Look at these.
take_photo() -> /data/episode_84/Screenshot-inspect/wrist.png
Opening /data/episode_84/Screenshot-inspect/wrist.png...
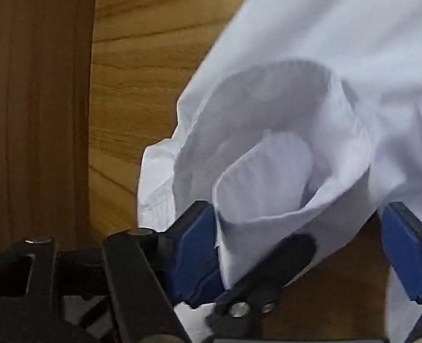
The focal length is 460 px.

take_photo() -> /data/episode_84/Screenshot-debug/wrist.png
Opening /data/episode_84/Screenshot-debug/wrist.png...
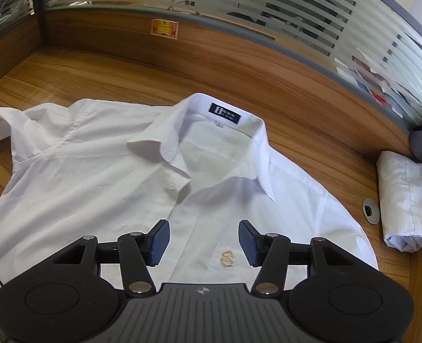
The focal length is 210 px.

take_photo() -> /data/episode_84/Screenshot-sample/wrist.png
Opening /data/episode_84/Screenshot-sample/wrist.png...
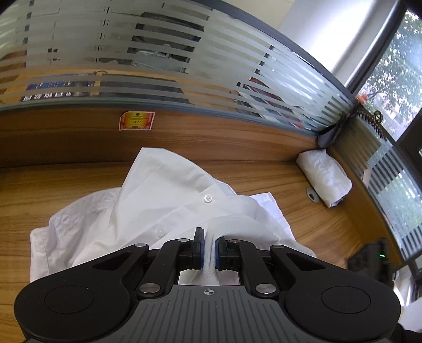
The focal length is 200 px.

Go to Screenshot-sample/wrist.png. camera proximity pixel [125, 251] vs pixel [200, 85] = pixel [125, 251]
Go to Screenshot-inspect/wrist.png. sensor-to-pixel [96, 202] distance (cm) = 55.4
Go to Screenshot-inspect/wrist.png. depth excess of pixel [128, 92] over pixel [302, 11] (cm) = 20.6
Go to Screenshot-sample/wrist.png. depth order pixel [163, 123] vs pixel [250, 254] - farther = pixel [163, 123]
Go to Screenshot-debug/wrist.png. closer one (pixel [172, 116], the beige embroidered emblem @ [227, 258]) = beige embroidered emblem @ [227, 258]
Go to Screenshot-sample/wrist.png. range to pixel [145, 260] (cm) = 7.8
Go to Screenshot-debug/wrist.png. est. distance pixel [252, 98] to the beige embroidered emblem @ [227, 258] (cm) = 33.7
